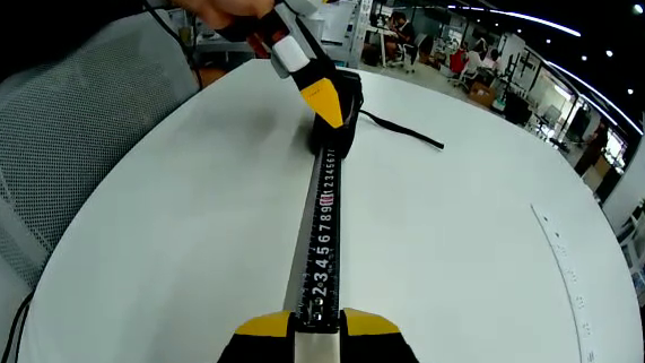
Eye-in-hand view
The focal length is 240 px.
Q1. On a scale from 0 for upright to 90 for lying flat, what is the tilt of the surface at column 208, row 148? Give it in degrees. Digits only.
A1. 90

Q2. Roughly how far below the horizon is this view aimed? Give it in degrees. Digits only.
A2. 41

